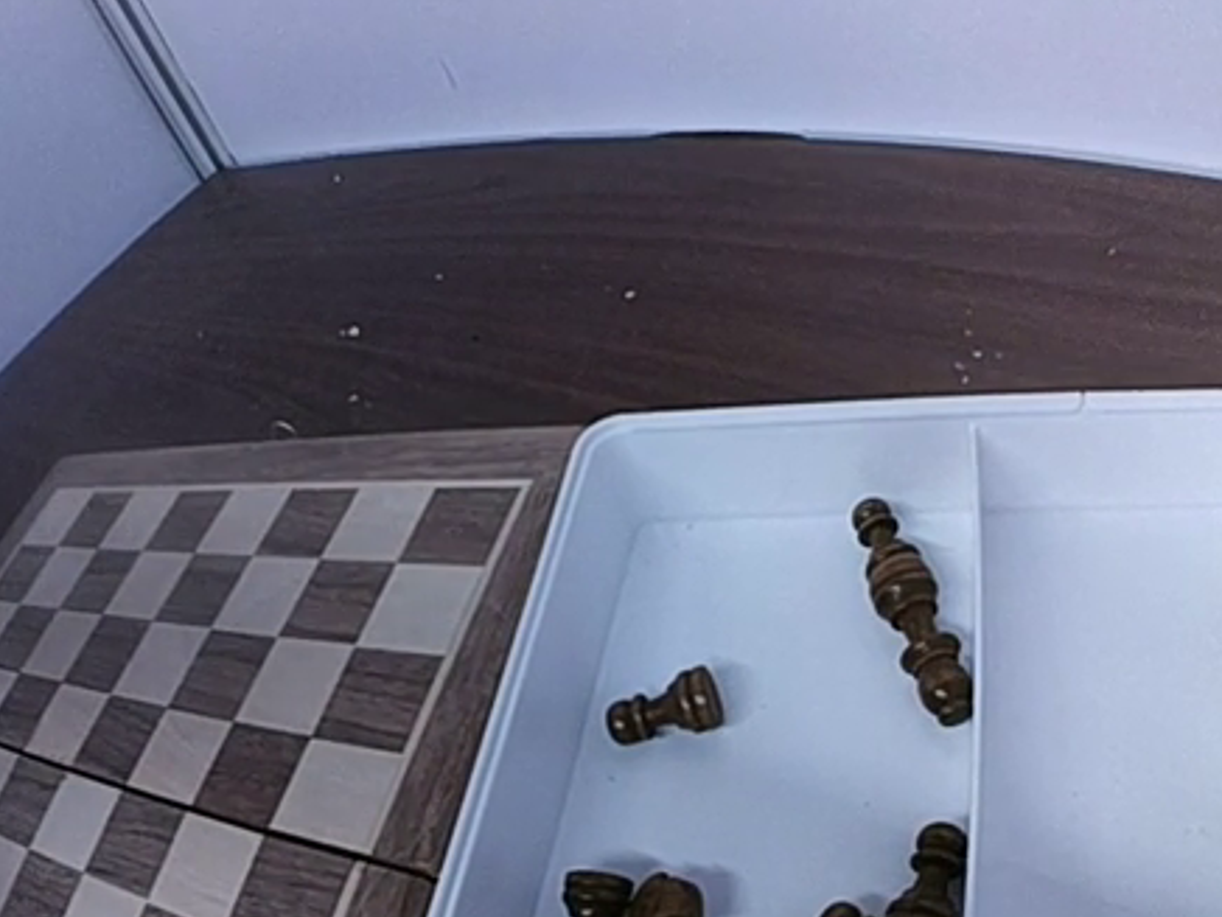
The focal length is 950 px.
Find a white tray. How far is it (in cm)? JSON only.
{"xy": [1220, 604], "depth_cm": 20.5}
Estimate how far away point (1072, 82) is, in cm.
35.1
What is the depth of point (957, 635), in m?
0.224
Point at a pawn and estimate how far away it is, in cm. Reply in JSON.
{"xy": [690, 705], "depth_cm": 22.6}
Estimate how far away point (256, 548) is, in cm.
30.3
